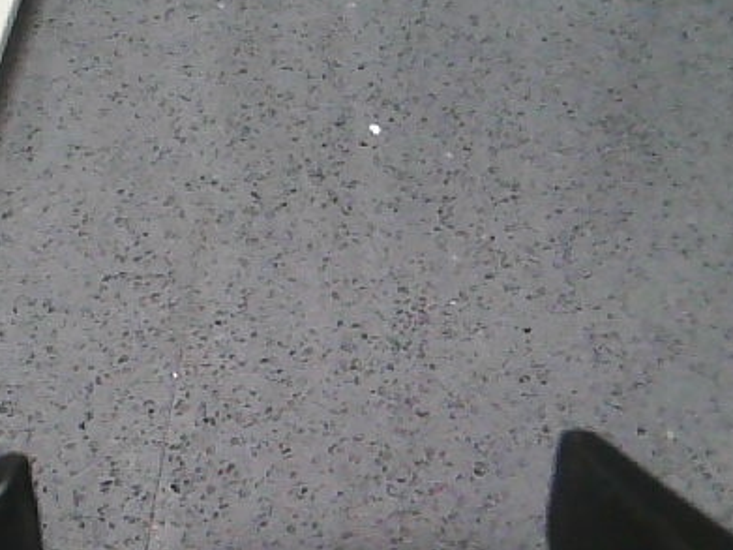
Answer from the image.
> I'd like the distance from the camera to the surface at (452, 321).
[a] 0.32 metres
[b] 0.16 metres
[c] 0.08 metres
[a] 0.32 metres
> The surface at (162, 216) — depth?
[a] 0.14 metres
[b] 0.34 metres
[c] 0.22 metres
[b] 0.34 metres
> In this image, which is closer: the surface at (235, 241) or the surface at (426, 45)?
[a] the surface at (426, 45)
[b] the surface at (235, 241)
[b] the surface at (235, 241)
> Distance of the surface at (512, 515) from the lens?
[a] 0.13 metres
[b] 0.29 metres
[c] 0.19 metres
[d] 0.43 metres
[b] 0.29 metres
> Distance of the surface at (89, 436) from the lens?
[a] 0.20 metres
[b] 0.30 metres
[b] 0.30 metres
